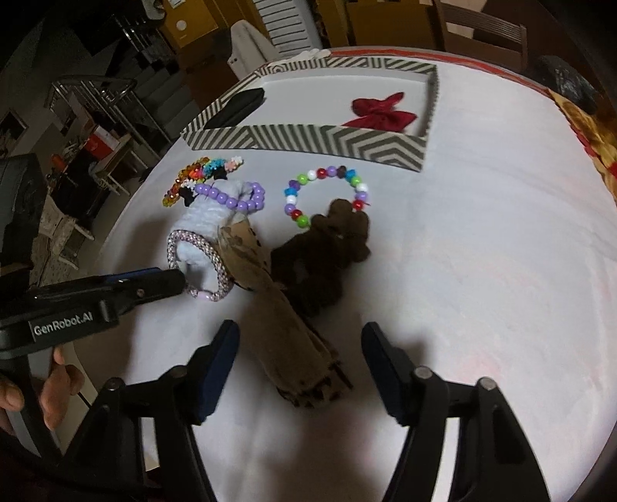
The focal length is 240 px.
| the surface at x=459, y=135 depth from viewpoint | 18.1 centimeters. |
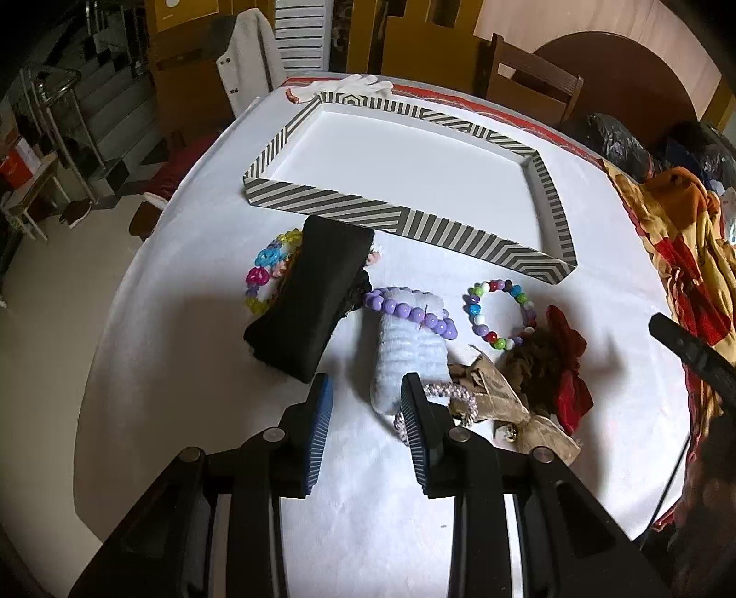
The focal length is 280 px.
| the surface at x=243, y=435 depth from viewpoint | 16.5 centimeters. |
